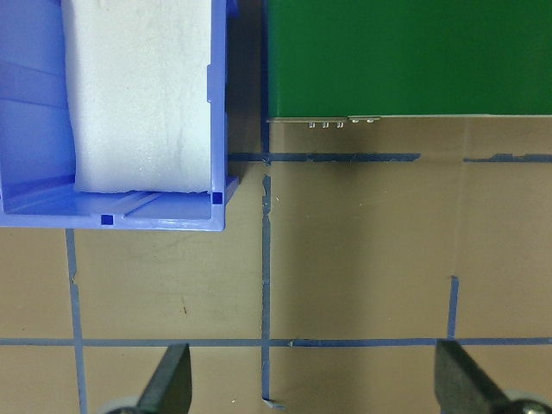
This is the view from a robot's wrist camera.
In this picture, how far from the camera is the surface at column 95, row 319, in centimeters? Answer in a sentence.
The estimated depth of the surface at column 95, row 319 from the camera is 51.6 centimeters.

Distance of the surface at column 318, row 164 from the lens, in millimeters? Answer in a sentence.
The surface at column 318, row 164 appears at a camera distance of 482 millimeters.

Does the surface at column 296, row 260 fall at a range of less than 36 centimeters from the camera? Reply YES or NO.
NO

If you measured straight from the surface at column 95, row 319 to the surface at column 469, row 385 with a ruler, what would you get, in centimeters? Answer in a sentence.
The vector from the surface at column 95, row 319 to the surface at column 469, row 385 has a length of 50.9 centimeters.

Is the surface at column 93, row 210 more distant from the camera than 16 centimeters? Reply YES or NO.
YES

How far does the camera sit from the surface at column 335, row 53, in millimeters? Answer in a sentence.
The distance from the camera to the surface at column 335, row 53 is 394 millimeters.

